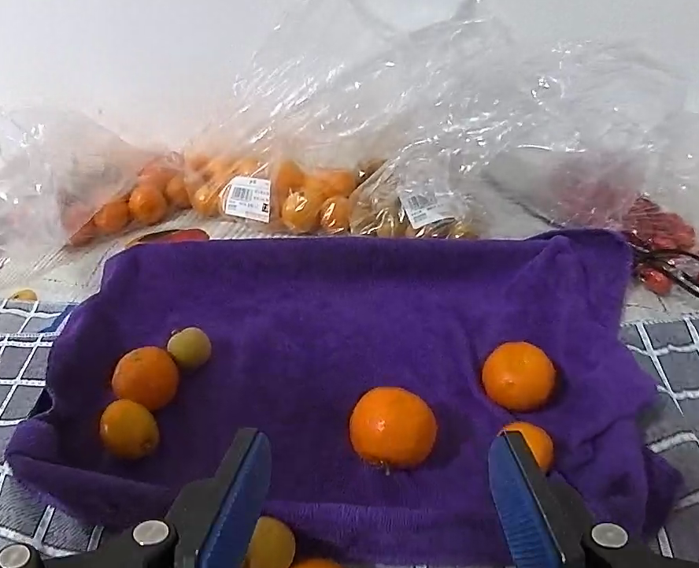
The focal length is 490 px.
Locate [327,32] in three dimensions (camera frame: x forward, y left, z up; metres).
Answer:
(0.362, 0.021, 0.207)

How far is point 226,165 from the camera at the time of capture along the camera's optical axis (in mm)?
444

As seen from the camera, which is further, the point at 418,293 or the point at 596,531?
the point at 418,293

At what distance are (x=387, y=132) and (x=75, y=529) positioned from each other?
37.7 centimetres

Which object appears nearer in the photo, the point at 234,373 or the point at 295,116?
the point at 234,373

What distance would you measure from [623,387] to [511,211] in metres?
0.193

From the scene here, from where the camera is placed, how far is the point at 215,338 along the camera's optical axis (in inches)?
12.61

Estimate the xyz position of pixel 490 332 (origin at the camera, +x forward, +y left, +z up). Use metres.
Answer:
(0.303, -0.091, -0.030)

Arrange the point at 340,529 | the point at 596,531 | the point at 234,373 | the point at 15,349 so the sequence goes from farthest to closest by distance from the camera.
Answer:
1. the point at 15,349
2. the point at 234,373
3. the point at 340,529
4. the point at 596,531

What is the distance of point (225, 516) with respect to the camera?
79 mm

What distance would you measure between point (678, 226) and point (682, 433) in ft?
0.696

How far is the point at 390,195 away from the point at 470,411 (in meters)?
0.196

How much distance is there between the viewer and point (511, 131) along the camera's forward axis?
0.335 m

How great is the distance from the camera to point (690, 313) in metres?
0.307

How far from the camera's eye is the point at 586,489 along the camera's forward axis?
202 mm

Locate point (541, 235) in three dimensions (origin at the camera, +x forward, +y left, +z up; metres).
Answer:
(0.351, -0.146, 0.039)

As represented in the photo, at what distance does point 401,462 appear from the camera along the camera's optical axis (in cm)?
21.8

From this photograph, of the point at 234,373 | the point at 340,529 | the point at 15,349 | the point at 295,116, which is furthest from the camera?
the point at 295,116

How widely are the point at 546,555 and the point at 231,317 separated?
0.963 feet

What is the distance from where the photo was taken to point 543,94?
0.835ft

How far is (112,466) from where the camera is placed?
0.239 metres

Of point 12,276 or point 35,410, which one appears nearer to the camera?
point 35,410

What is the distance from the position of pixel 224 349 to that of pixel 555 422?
0.690ft
